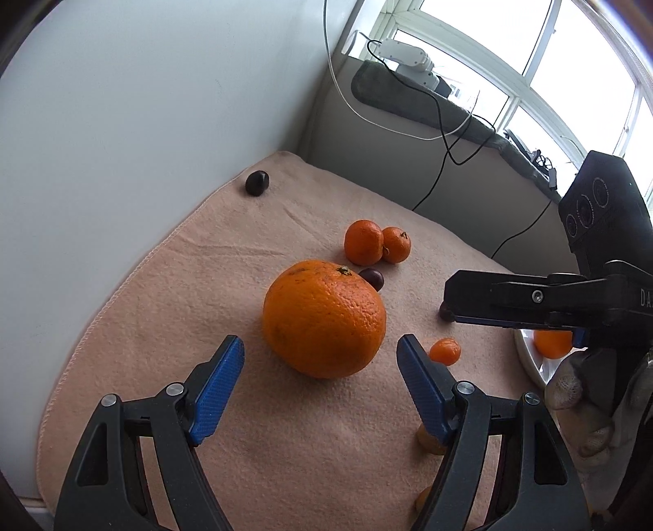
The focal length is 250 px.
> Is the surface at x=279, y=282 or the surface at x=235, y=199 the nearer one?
The surface at x=279, y=282
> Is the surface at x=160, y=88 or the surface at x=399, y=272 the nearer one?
The surface at x=160, y=88
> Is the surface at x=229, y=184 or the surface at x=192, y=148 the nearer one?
The surface at x=192, y=148
